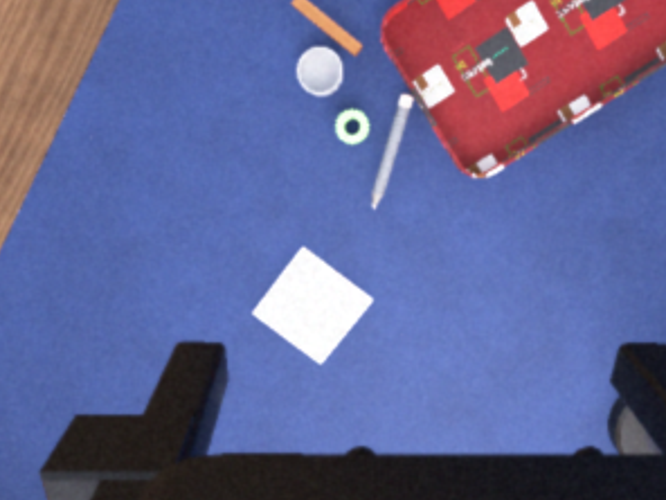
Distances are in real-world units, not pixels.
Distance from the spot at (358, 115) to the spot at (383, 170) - 0.047 metres
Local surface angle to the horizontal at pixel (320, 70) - 1 degree
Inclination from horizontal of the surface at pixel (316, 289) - 0 degrees
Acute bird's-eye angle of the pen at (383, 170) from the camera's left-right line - 74 degrees
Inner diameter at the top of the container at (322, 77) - 0.032 metres
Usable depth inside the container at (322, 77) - 0.013 metres
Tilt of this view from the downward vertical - 12 degrees
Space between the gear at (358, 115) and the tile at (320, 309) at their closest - 0.095 metres
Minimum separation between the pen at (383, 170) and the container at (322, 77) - 0.049 metres
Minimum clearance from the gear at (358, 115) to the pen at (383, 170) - 0.017 metres
